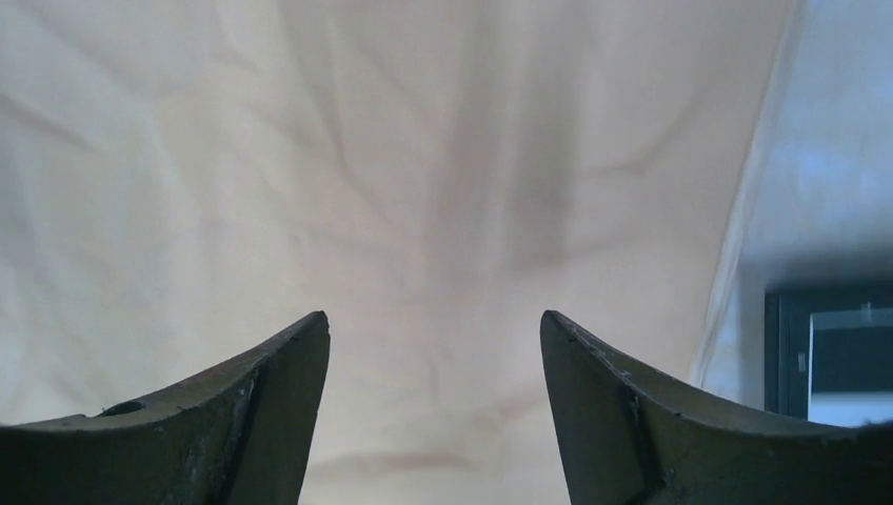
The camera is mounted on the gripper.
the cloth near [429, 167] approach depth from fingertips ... 3.5 inches
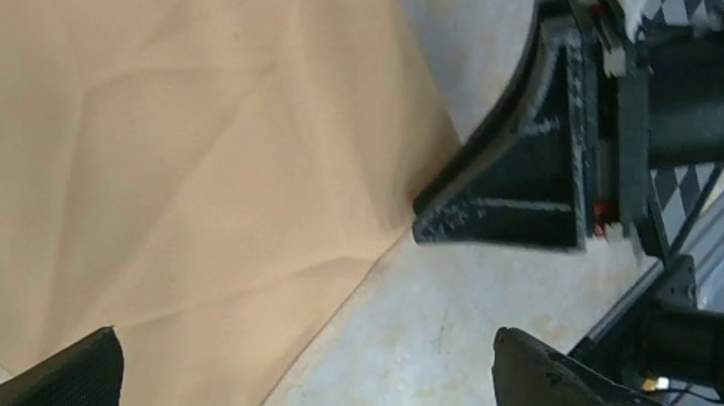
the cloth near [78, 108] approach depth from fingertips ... 4.3 inches
